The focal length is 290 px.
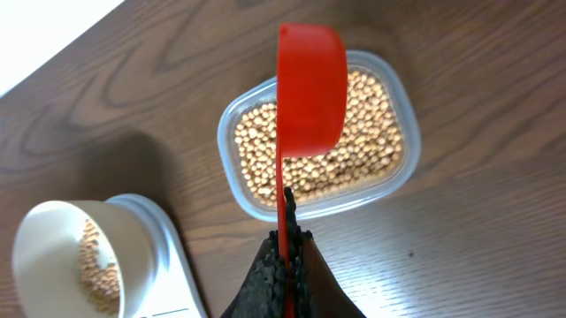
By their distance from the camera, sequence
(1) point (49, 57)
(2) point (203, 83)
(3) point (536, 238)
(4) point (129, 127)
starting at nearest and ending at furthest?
(3) point (536, 238)
(2) point (203, 83)
(4) point (129, 127)
(1) point (49, 57)

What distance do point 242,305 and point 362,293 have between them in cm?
27.4

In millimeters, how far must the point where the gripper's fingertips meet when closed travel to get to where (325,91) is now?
66

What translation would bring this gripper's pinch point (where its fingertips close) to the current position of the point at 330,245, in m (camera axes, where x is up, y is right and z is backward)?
(-0.058, 0.053, -0.209)

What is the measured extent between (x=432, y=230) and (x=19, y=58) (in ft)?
1.910

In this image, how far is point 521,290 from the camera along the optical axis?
24.7cm

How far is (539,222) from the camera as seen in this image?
0.240 meters

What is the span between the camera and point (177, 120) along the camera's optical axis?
36.1 centimetres

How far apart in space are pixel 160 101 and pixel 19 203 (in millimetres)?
348

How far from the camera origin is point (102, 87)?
40.2 centimetres

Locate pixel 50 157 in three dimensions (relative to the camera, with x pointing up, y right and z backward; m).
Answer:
(0.000, -0.363, -0.450)

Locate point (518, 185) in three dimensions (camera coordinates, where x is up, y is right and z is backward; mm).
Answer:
(-24, 205, -244)

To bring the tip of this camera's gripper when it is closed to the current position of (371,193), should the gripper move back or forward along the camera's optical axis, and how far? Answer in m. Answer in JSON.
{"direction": "forward", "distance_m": 0.121}

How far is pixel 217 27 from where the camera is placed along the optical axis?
1.096ft

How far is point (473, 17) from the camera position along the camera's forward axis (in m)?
0.249

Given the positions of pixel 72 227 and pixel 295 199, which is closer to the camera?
pixel 295 199

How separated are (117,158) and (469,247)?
0.433m

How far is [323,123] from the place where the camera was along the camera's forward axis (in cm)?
11.5

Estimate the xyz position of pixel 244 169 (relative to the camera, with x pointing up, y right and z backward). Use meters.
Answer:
(-0.011, -0.033, -0.264)

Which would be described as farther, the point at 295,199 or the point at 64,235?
the point at 64,235

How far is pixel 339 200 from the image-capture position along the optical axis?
22.5 centimetres

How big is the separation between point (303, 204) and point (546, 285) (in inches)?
8.52

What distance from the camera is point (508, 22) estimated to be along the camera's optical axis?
0.240m

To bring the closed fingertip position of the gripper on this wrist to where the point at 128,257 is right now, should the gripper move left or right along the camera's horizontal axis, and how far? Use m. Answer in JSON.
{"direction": "left", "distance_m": 0.153}

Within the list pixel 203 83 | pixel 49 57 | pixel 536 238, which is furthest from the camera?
pixel 49 57

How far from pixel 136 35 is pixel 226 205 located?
25.4cm

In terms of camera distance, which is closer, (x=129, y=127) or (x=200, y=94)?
(x=200, y=94)
